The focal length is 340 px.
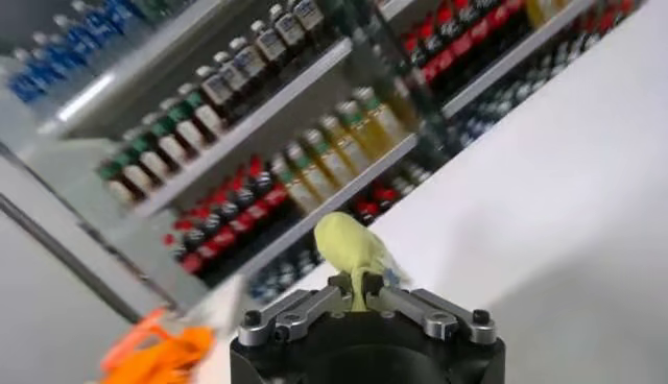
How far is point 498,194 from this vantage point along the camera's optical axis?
0.462 m

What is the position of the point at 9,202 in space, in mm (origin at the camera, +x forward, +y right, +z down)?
(1564, -1503, 45)

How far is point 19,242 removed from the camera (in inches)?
64.35

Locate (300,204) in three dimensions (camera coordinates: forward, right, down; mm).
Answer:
(1137, -118, 36)

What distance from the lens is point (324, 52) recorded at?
1038 mm

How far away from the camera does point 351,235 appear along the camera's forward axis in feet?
0.823

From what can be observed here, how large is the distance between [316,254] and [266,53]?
2.300ft

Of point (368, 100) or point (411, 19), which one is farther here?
point (411, 19)

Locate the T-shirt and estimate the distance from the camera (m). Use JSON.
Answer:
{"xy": [350, 245], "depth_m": 0.246}

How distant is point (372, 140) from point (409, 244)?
66.9 centimetres

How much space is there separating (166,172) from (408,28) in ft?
3.353

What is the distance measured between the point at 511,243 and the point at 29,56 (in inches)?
53.96

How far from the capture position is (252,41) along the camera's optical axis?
3.372 feet

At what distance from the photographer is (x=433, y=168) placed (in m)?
1.177

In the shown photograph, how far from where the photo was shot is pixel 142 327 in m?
0.746

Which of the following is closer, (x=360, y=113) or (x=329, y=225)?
(x=329, y=225)

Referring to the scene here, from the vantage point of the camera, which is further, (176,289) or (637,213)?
(176,289)

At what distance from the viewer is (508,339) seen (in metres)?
0.300
